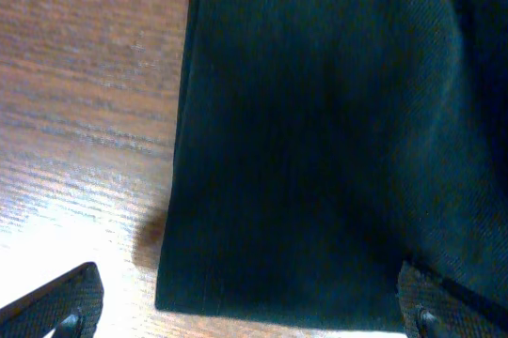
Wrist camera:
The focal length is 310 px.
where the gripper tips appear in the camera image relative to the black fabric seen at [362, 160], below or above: below
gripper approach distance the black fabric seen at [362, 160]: 1.6 cm
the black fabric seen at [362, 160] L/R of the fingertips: right
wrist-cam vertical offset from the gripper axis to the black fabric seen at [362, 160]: up by 3.3 cm
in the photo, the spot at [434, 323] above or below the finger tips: below
